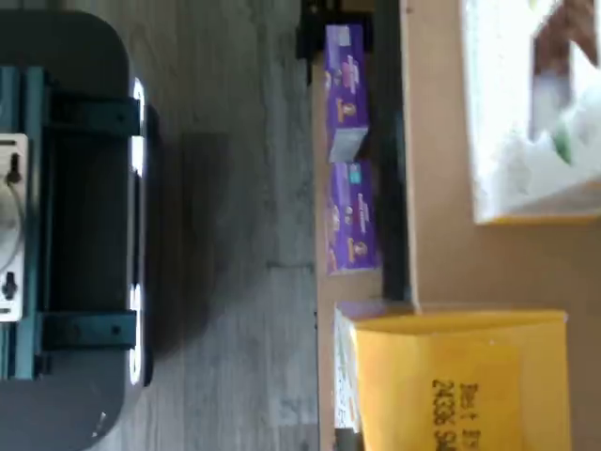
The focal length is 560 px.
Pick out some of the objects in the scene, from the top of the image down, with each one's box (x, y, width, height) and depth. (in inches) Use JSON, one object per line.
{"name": "white box", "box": [462, 0, 139, 224], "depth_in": 7.9}
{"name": "purple box", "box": [325, 24, 44, 139], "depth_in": 29.9}
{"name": "purple box", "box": [327, 161, 51, 113], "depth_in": 29.0}

